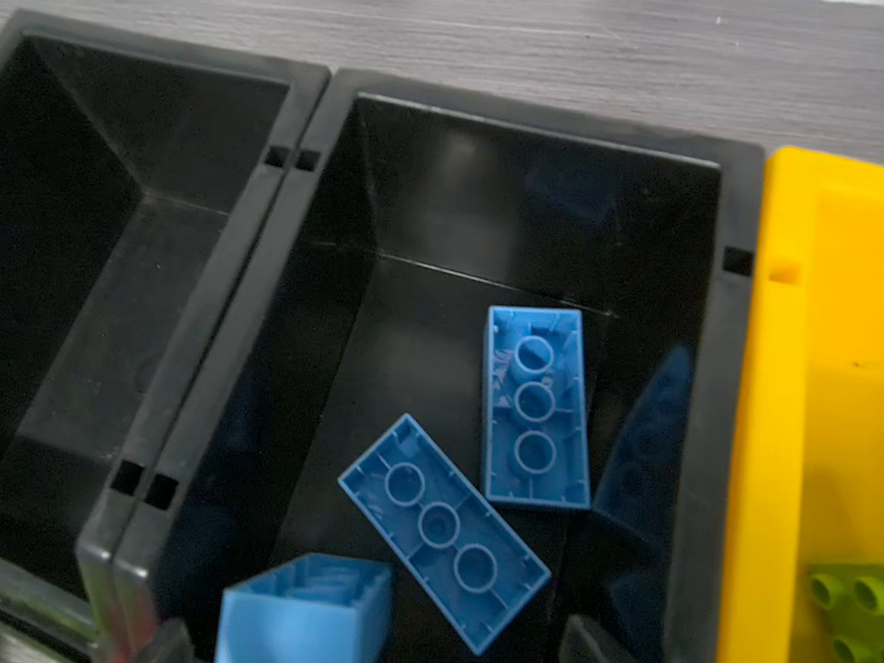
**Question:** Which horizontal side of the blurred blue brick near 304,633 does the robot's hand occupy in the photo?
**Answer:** right

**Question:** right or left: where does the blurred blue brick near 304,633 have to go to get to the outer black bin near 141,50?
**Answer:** left

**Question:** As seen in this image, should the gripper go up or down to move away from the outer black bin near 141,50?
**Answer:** down

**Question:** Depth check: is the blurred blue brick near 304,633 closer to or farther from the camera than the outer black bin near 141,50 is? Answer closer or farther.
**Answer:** closer

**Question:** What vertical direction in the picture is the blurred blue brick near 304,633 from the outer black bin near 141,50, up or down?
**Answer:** down

